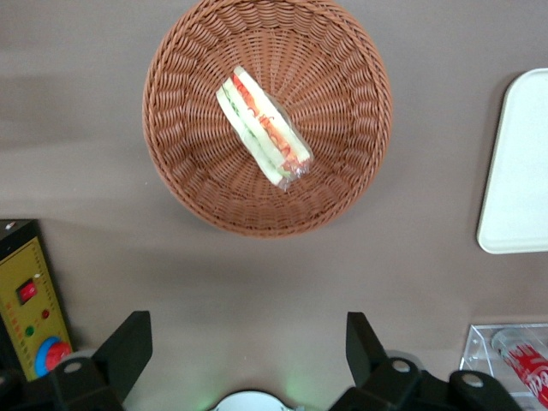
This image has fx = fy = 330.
**Question:** How should I move, left or right, to get my gripper in line with the round reddish-brown basket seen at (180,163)?
a) left
b) right
**Answer:** a

**Question:** Is the sandwich at a distance of less than 400 millimetres from the tips of the gripper fingers?
a) No
b) Yes
**Answer:** b

**Question:** What's the forward offset of the round reddish-brown basket from the fingertips along the tool axis?
a) 172 millimetres
b) 280 millimetres
c) 65 millimetres
d) 106 millimetres
**Answer:** b

**Question:** Camera frame question: should the TCP go up or down to point at the round reddish-brown basket?
a) down
b) up
**Answer:** b

